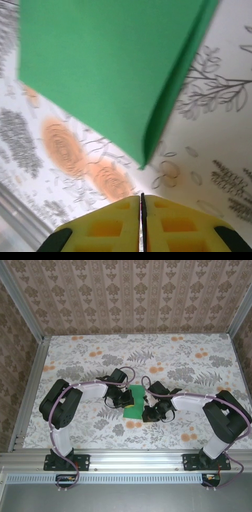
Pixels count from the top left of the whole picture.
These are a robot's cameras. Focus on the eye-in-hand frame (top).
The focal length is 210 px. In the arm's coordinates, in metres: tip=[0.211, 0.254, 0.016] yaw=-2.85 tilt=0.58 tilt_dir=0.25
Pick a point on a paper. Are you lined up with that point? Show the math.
Paper: at (102, 68)
Going straight down, the gripper lands at: (152, 191)
Error right in the image ≈ -0.025 m
Error up in the image ≈ 0.057 m
Image right, in the arm's axes = (cos(yaw), sin(yaw)) = (cos(-2.85), sin(-2.85)) = (-0.958, -0.287)
Image up, in the arm's axes = (-sin(yaw), cos(yaw)) = (0.287, -0.958)
Move = error right × image right + error up × image up = -0.025 × (-0.958, -0.287) + 0.057 × (0.287, -0.958) = (0.040, -0.047) m
Goal = tip + move = (0.211, 0.254) + (0.040, -0.047) = (0.251, 0.207) m
Length of the move = √(0.040² + (-0.047)²) = 0.062 m
Lined up (within 0.02 m)? 0.062 ≥ 0.02, so no
